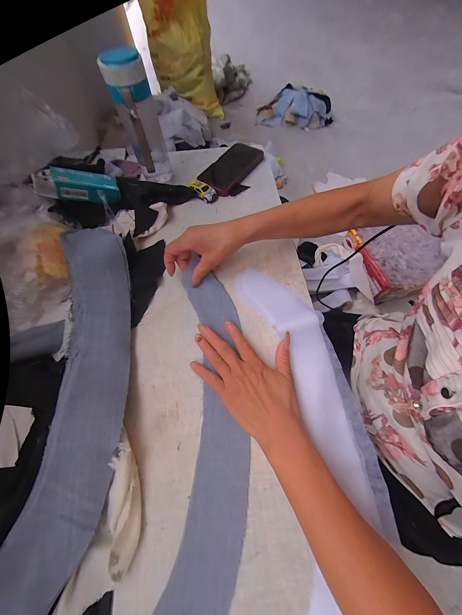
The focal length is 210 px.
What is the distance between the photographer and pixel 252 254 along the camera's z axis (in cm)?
36.8

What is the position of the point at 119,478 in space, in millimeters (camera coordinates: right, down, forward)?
(-119, 183, 223)

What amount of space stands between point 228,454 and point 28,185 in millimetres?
521

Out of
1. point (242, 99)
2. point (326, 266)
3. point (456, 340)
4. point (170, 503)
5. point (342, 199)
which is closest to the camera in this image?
point (456, 340)

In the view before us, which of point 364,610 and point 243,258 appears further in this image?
point 243,258

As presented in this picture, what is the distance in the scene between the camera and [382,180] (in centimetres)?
28.6

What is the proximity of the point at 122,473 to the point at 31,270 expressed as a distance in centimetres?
30.9

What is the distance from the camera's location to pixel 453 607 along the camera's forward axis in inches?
18.53

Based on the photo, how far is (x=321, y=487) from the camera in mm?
185

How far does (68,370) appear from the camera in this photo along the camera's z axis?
0.26m

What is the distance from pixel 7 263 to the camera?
315 millimetres

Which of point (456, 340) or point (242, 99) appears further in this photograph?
point (242, 99)

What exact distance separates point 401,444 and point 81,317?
0.47 metres

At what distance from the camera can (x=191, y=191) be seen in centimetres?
42.1

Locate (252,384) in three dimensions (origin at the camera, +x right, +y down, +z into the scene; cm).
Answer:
(2.6, 9.2, 25.0)

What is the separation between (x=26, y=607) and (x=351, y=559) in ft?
0.89

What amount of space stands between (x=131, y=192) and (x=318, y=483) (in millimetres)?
532

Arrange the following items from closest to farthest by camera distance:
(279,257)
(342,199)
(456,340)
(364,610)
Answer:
(364,610) → (456,340) → (342,199) → (279,257)

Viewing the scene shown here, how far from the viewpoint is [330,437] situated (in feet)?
0.82

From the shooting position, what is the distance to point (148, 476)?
23.8 centimetres

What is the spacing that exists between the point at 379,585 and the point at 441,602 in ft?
2.26

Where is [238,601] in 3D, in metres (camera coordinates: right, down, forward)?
(0.007, 0.277, 0.196)

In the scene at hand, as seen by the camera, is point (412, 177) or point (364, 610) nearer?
point (364, 610)
